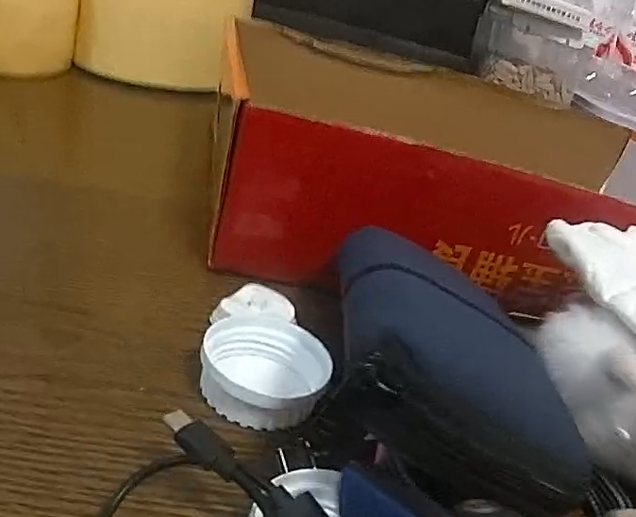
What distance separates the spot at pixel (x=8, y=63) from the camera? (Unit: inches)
Somewhere near 18.1 inches.

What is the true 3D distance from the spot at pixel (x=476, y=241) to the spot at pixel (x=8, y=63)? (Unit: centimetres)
approx 35.8 centimetres

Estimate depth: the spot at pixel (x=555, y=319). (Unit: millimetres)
It's 222 millimetres away.

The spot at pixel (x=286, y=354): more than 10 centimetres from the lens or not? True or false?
true

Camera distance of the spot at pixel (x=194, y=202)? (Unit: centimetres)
It's roughly 33.9 centimetres from the lens.

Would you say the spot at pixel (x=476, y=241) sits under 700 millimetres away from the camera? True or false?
true

